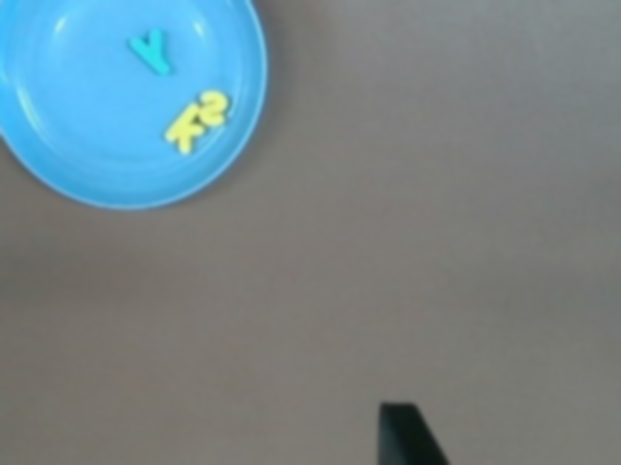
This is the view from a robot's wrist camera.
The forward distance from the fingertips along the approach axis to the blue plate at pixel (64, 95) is 15.2 inches.
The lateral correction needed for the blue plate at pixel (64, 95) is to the left.
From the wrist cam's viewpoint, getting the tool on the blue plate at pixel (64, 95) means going up.
